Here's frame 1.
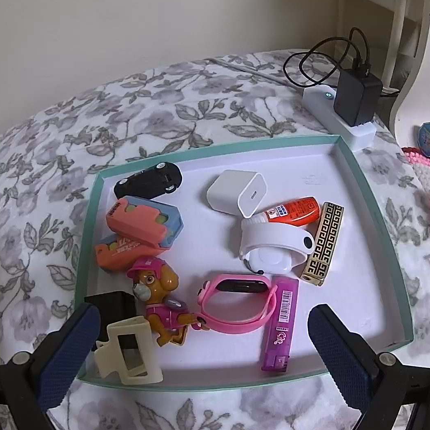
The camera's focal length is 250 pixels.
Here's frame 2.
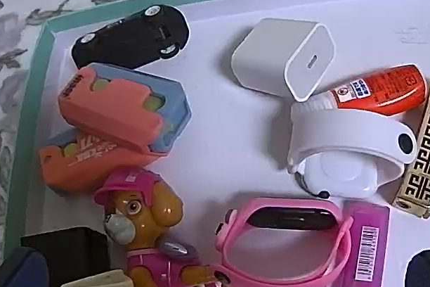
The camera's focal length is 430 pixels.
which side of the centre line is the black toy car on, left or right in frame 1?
left
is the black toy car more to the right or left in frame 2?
left
